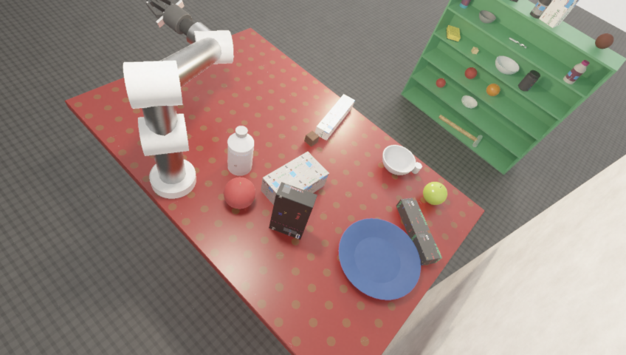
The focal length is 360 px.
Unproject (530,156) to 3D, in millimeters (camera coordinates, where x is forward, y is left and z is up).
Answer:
(2333, -1426, 138)

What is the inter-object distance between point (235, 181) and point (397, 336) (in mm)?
939

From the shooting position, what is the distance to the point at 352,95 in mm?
2327

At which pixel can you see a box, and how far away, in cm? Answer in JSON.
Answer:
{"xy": [334, 117], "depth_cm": 117.5}

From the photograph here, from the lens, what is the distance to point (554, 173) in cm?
228.3

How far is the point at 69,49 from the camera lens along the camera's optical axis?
2067 mm

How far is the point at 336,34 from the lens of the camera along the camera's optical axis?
2698mm

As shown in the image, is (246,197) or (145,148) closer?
(145,148)

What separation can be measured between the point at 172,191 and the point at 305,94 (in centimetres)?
59.2

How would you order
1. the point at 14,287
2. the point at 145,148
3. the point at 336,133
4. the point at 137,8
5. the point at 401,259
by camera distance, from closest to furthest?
the point at 145,148 → the point at 401,259 → the point at 336,133 → the point at 14,287 → the point at 137,8

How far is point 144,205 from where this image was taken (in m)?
1.609

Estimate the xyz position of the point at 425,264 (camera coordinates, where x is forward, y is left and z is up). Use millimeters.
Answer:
(964, -305, -235)

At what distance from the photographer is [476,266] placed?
1.171 meters

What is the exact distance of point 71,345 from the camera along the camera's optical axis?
1259 mm

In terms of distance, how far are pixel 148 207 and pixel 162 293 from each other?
16.09 inches

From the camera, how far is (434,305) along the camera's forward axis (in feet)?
4.128

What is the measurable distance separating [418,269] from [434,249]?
0.072 m

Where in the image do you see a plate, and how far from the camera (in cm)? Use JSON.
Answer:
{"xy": [379, 259], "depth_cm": 94.7}

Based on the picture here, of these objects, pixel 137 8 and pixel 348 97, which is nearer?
pixel 348 97
